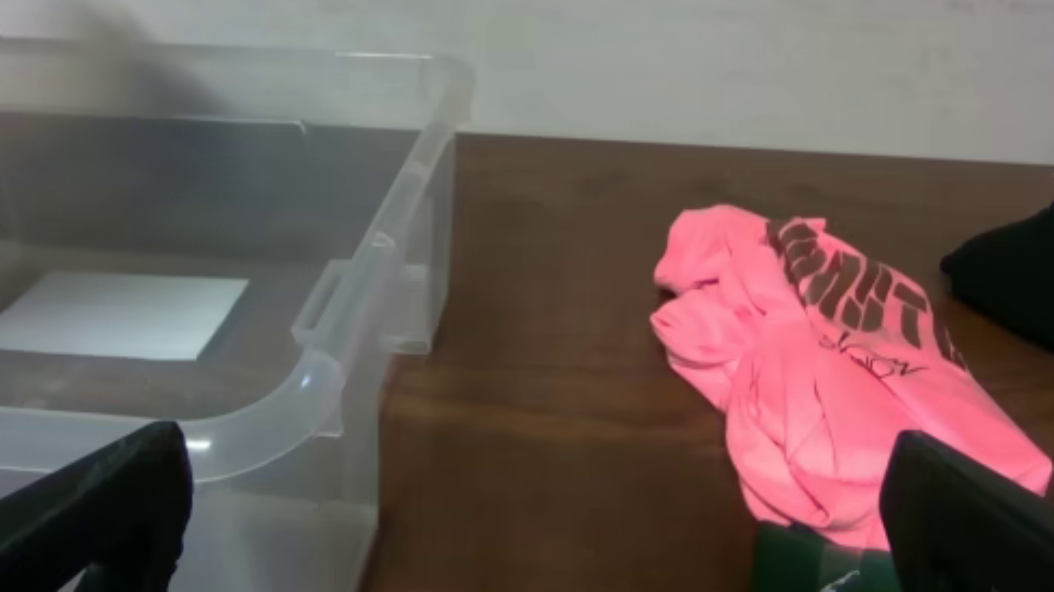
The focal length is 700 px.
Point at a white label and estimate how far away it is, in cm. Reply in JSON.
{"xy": [113, 316], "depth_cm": 37.5}
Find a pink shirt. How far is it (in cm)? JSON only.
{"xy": [823, 361], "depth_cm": 30.7}
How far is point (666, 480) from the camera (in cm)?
30.3
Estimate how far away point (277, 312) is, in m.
0.38
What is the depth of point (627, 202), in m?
0.52
